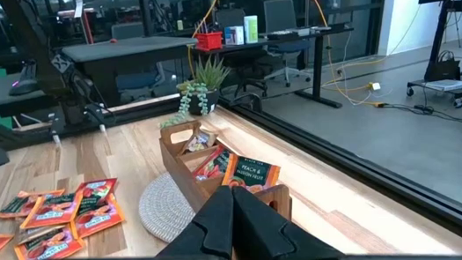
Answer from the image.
Sideways distance, fingertips to the wooden tray located at (197, 190) in metres?
0.024m to the left.
would 0.4m of forward travel leave the gripper short of the wooden tray located at (197, 190)
Return a boolean.
False
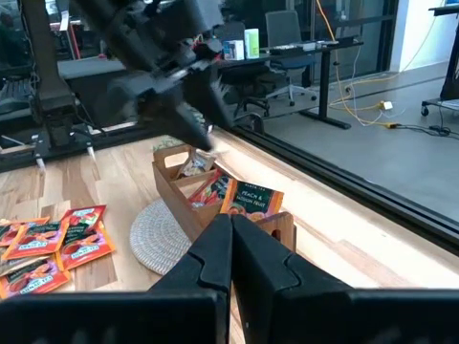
Sideways distance, fingertips to the wooden tray located at (193, 218) in metres?
0.024m to the left.
would 0.12m of forward travel leave the gripper short of the wooden tray located at (193, 218)
Return a boolean.
True
